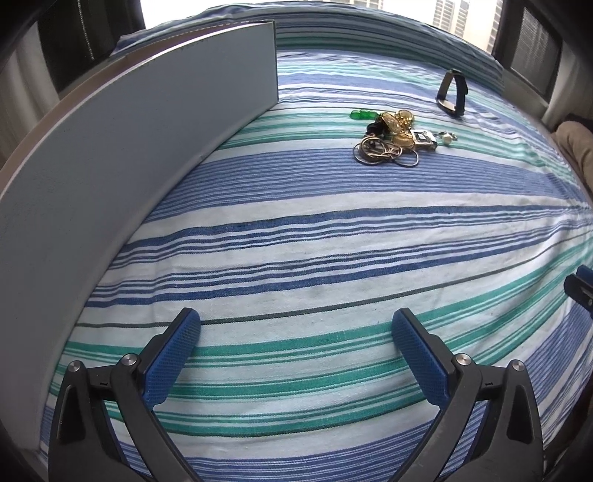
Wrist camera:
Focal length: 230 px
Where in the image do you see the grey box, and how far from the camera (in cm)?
111,148, 9.3 centimetres
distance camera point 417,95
Depth: 25.6 centimetres.
